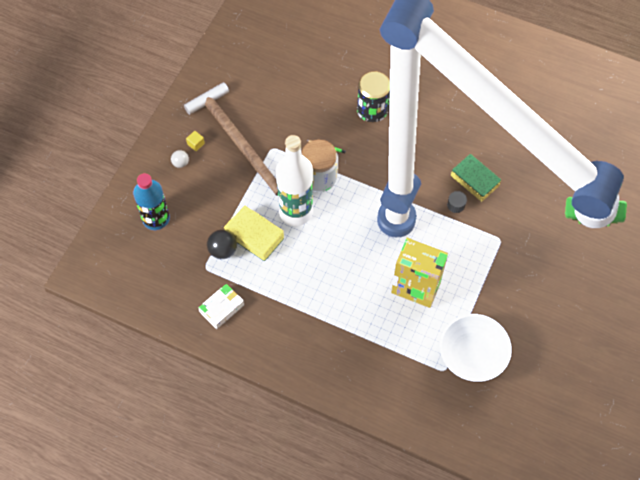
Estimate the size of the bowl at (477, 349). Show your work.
Physical size ≈ 14.5 cm
Edge pixels: (450, 323), (500, 372)
Size in pixels = √((500 - 450)² + (372 - 323)²) = 70 px
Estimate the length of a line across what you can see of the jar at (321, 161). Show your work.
Physical size ≈ 11.8 cm
Edge pixels: (314, 140), (330, 188)
Size in pixels = √((330 - 314)² + (188 - 140)²) = 51 px
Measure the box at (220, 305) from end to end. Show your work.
Physical size ≈ 8.2 cm
Edge pixels: (207, 318), (235, 293)
Size in pixels = √((235 - 207)² + (318 - 293)²) = 38 px
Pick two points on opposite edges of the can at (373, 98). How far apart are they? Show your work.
Physical size ≈ 12.0 cm
Edge pixels: (372, 121), (375, 71)
Size in pixels = √((375 - 372)² + (121 - 71)²) = 50 px
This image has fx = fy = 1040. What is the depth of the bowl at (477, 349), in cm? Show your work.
Distance = focal length × physical size / size in pixels = 1040 × 14.5 / 70 = 215.4 cm
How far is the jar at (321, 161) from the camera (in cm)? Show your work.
Distance = focal length × physical size / size in pixels = 1040 × 11.8 / 51 = 240.6 cm
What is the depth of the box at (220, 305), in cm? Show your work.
Distance = focal length × physical size / size in pixels = 1040 × 8.2 / 38 = 224.4 cm
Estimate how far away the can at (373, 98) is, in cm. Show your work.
Distance = focal length × physical size / size in pixels = 1040 × 12.0 / 50 = 249.6 cm
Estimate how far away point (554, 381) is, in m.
2.175
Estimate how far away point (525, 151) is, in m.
2.423
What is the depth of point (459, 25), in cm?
258.4
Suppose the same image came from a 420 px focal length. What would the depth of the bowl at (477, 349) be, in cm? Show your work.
Distance = focal length × physical size / size in pixels = 420 × 14.5 / 70 = 87.0 cm
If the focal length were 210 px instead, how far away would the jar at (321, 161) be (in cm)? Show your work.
Distance = focal length × physical size / size in pixels = 210 × 11.8 / 51 = 48.6 cm
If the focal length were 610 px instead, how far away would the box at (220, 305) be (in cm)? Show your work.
Distance = focal length × physical size / size in pixels = 610 × 8.2 / 38 = 131.6 cm
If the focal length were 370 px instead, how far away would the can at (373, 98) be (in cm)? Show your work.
Distance = focal length × physical size / size in pixels = 370 × 12.0 / 50 = 88.8 cm
